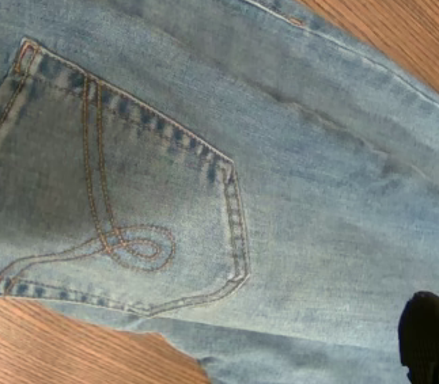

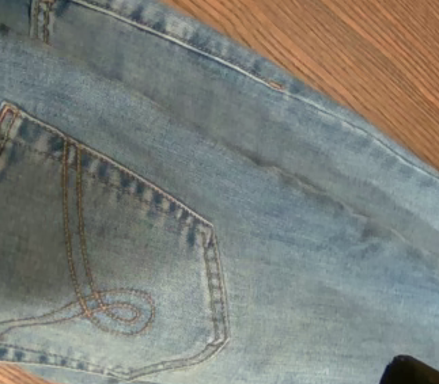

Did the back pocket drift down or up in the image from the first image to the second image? Down.
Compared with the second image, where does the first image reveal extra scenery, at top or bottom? Bottom.
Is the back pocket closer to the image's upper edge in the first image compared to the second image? Yes.
